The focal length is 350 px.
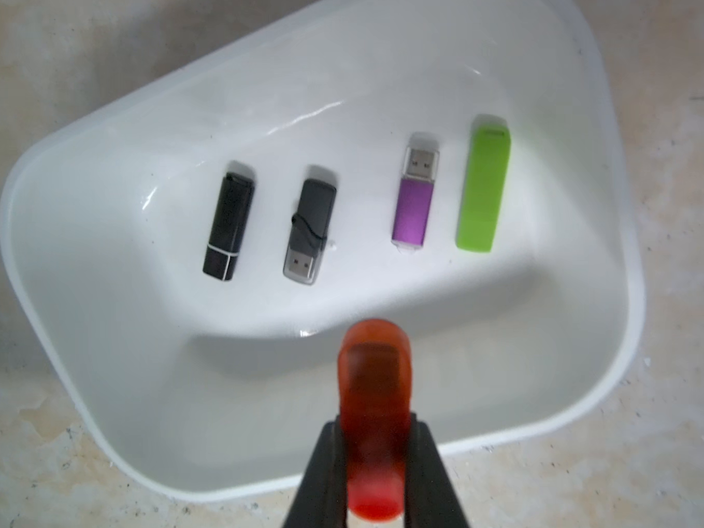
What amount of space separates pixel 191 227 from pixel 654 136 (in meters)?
0.248

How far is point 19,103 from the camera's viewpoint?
206mm

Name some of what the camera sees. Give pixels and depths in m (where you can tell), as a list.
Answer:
- orange flash drive [374, 381]
- black drive [229, 228]: 0.197 m

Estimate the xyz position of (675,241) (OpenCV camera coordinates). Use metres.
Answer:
(0.166, -0.011, 0.172)

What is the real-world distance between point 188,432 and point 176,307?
0.071 m

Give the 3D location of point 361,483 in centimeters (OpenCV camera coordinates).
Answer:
(0.2, 4.1, 7.3)

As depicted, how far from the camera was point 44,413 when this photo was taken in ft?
0.876

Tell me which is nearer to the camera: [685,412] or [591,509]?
[685,412]

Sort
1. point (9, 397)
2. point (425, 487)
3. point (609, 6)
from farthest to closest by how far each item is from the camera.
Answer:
point (9, 397) > point (609, 6) > point (425, 487)

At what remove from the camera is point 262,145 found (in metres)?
0.189

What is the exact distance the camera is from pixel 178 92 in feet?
0.435

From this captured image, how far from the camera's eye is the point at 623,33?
0.499 feet

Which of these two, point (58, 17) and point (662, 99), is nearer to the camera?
point (662, 99)

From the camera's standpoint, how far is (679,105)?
6.15 inches

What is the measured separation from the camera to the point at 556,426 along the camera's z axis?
0.447ft

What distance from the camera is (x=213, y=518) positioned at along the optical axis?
0.271 m

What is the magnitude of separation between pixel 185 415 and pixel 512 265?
0.633ft

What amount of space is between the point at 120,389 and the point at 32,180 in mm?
96
